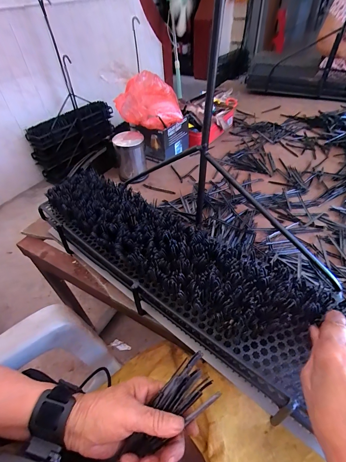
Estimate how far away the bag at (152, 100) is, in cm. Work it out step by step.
Edges: (134, 75), (161, 130)
Real size ≈ 17.1 cm
Size in the image = √((161 - 134)² + (130 - 75)²) = 61 px
Focal length ≈ 250 px
Depth = focal length × real size / size in the image = 250 × 17.1 / 61 = 70.1 cm
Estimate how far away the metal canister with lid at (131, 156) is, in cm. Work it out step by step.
Edges: (124, 131), (133, 177)
Real size ≈ 13.1 cm
Size in the image = √((133 - 124)² + (177 - 131)²) = 47 px
Depth = focal length × real size / size in the image = 250 × 13.1 / 47 = 69.7 cm
